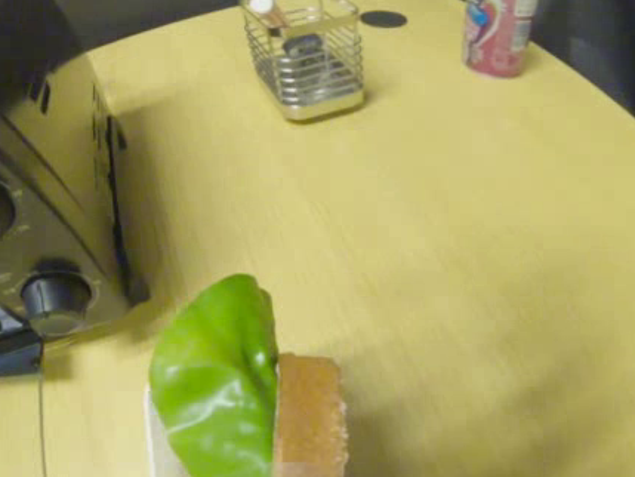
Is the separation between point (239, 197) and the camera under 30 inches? yep
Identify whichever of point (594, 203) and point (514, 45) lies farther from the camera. Of point (594, 203) and point (514, 45), the one farther from the camera is point (514, 45).
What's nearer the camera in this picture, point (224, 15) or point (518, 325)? Looking at point (224, 15) and point (518, 325), the camera sits closer to point (518, 325).
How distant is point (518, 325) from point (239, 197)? Point (239, 197) and point (518, 325) are 8.3 inches apart.
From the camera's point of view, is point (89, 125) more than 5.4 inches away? yep
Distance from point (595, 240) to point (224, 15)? The distance of point (224, 15) from point (595, 240) is about 21.1 inches.
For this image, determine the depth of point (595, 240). From the viewpoint of this photo, point (595, 240) is 11.4 inches away.
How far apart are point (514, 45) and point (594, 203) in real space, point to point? The actual distance between point (514, 45) and point (594, 203) is close to 8.0 inches.
